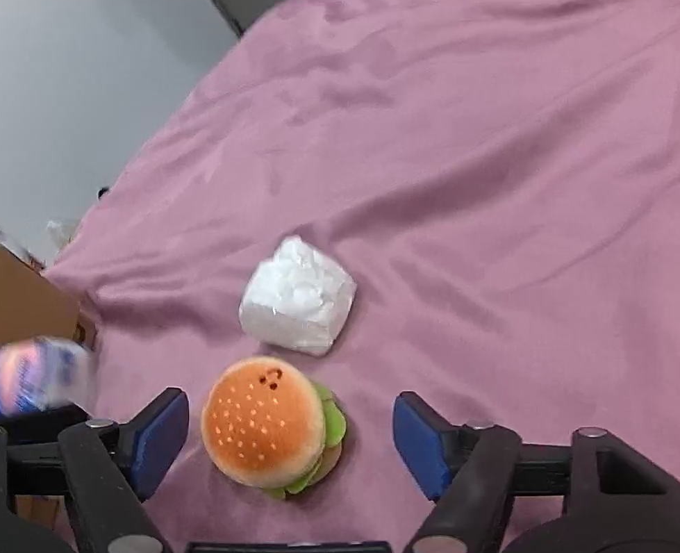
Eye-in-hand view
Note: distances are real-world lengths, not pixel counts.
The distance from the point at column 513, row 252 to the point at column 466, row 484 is 15.4 cm.
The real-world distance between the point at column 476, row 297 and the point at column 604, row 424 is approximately 7.8 cm.
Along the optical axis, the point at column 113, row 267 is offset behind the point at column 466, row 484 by 27.6 cm.
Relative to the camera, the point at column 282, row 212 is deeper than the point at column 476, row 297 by 9.2 cm.
